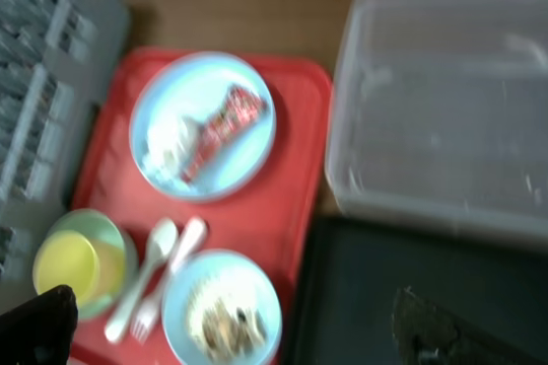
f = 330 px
> Say whether the white spoon at (162, 237) is less than 600 mm from the pincer tips.
yes
> Is the pale blue plate at (186, 91) positioned less than 900 mm from the arm's fingertips?
yes
> right shift needed to reach the pale blue bowl at (217, 260)?
no
> Does the TCP fall short of the pale blue bowl at (217, 260) after 95 mm along its heading?
yes
